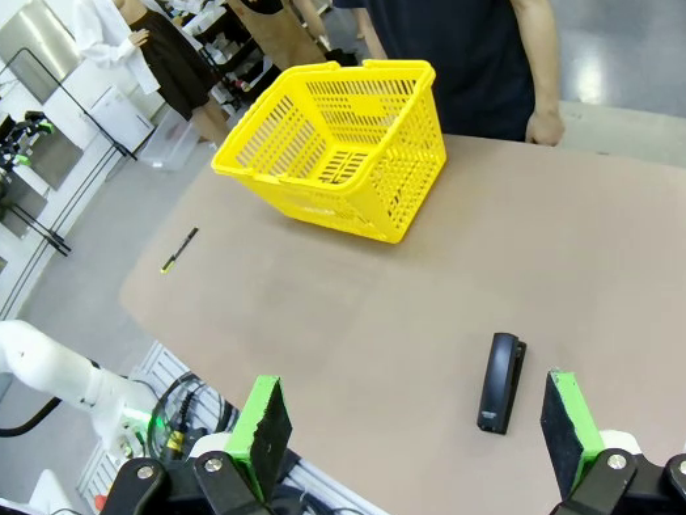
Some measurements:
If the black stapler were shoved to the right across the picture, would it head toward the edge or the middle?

the edge

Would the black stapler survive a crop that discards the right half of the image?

no

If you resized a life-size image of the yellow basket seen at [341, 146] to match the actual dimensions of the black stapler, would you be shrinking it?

yes

